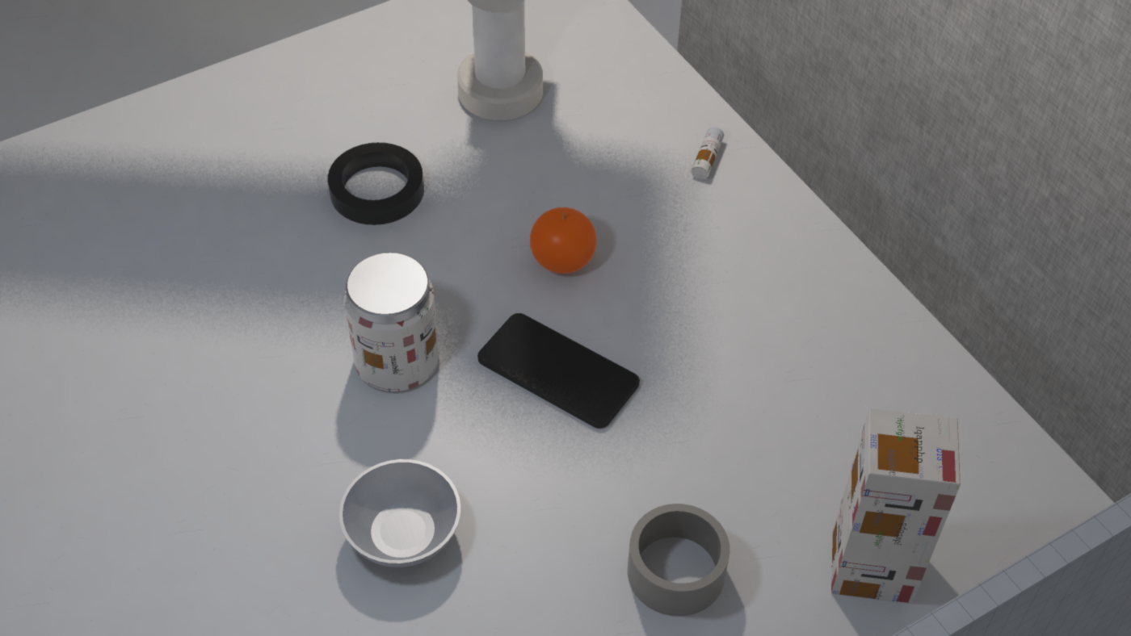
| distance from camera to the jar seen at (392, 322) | 1.44 metres |
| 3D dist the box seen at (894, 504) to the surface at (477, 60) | 0.78 metres |
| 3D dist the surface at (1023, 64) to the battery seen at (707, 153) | 0.36 metres |
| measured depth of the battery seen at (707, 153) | 1.73 metres |
